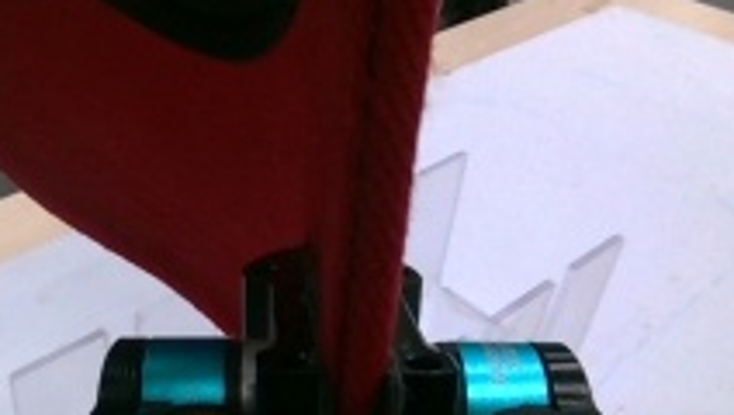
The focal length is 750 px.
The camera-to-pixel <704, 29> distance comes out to 0.632 m.
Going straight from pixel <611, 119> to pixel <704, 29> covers 0.221 m.
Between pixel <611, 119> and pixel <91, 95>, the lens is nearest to pixel <91, 95>.
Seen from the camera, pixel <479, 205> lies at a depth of 0.381 m.
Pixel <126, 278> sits 0.315 m from the camera.
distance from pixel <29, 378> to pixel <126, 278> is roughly 0.135 m
